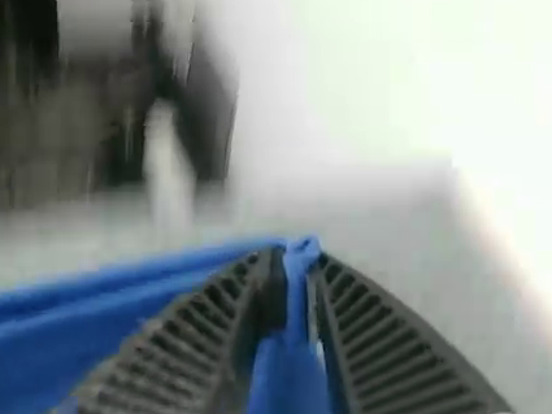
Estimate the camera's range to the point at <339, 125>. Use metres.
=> about 0.741 metres
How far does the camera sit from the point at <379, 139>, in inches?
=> about 26.3 inches
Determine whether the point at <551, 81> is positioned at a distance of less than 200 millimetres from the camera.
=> no
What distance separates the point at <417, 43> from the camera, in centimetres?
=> about 57.6 centimetres
